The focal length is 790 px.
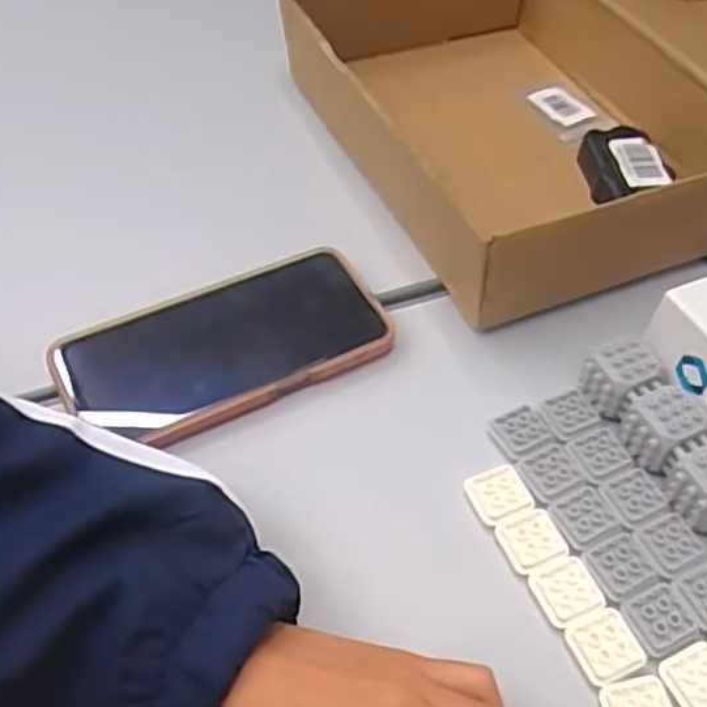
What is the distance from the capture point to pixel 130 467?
34.6 centimetres

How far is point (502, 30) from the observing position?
0.66 metres

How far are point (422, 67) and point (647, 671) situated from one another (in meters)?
0.48

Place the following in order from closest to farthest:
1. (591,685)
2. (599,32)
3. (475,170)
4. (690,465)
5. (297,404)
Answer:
1. (591,685)
2. (690,465)
3. (297,404)
4. (475,170)
5. (599,32)

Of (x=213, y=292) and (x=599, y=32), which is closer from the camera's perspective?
(x=213, y=292)

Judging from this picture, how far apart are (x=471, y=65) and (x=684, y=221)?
26.7cm

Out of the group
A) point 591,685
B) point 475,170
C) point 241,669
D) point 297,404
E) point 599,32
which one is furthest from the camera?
point 599,32

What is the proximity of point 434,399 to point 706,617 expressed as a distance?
168 mm

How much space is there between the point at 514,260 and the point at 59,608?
25.8 centimetres

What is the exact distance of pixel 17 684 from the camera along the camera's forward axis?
280mm

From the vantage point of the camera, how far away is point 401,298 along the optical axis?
18.37 inches

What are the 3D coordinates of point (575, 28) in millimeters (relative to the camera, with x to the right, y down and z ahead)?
(188, -271, 651)

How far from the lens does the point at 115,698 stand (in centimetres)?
27.7

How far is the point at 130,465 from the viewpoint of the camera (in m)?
0.35

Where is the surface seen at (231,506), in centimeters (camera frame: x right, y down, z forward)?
(-4.9, 6.4, 33.2)

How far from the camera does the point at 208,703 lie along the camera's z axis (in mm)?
275

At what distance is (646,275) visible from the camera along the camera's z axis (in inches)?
18.35

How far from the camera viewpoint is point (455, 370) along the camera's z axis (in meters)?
0.43

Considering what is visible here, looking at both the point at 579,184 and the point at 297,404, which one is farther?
the point at 579,184

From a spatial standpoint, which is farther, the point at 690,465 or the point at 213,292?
the point at 213,292

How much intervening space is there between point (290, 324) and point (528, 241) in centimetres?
13.6

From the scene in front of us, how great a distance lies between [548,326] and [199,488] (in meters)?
0.22

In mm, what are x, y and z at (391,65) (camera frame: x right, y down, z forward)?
(33, -225, 628)
